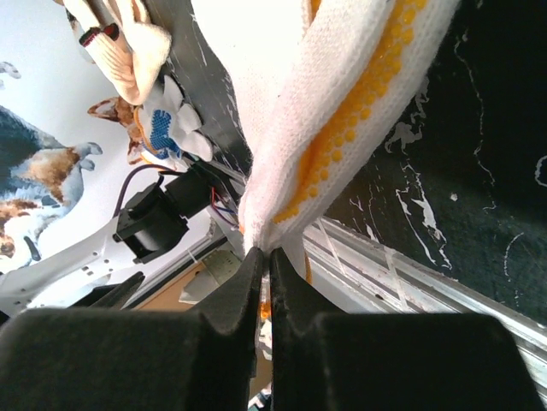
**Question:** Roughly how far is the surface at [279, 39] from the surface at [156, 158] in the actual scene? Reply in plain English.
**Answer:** The estimated distance from the surface at [156, 158] to the surface at [279, 39] is 53.9 cm.

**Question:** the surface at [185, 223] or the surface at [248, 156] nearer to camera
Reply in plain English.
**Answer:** Looking at the surface at [185, 223] and the surface at [248, 156], the camera sits closer to the surface at [248, 156].

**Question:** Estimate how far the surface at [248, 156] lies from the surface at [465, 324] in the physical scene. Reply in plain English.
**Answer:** Between the surface at [465, 324] and the surface at [248, 156], the distance is 28.6 cm.

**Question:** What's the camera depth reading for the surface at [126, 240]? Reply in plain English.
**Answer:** The surface at [126, 240] is at a depth of 45.7 cm.

